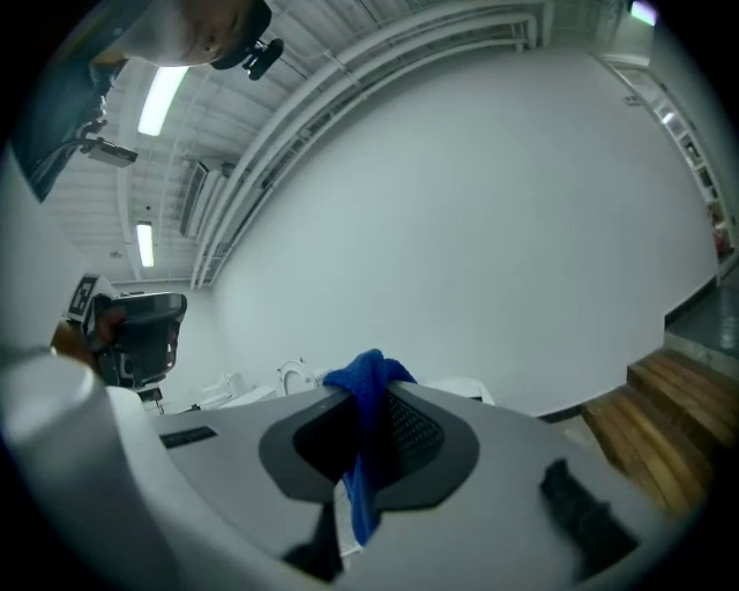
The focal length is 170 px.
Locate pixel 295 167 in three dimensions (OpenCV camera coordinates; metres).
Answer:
(-0.763, -1.241, 1.382)

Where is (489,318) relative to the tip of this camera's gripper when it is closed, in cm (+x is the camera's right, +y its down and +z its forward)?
(57.2, 5.9, 64.9)

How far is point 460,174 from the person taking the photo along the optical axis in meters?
0.762

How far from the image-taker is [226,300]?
7.479 feet

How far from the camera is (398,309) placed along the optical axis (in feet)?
3.232

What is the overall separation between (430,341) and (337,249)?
32.88 inches

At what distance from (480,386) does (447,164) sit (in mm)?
1122

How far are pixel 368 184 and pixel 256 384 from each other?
2.657m

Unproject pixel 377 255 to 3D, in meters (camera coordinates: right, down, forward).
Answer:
(0.021, -0.239, 1.029)

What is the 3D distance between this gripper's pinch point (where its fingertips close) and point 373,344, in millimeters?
1014

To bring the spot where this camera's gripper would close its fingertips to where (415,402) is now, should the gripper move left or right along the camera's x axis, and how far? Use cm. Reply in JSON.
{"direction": "right", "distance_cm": 2.7}

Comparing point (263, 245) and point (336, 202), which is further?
point (263, 245)

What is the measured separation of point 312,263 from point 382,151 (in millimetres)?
951

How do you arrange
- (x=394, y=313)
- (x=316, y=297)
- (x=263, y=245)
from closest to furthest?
(x=394, y=313) → (x=316, y=297) → (x=263, y=245)

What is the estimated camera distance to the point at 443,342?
871mm

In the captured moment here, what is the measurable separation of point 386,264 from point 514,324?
74.8cm

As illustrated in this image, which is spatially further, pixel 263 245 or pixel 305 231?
pixel 263 245

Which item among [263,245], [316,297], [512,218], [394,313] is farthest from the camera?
[263,245]

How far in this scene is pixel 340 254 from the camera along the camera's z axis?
115.9 cm

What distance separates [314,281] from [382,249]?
600 millimetres

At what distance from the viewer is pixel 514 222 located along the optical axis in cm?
66.1

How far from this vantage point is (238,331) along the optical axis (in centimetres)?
211.1

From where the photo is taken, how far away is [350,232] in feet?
3.643

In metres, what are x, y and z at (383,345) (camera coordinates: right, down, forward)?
(0.065, 0.314, 1.052)

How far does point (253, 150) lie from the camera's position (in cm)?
99.9

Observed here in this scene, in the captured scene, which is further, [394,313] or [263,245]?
[263,245]

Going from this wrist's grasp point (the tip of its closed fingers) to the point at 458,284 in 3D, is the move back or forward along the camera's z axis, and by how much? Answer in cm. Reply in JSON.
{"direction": "forward", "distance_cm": 71.1}
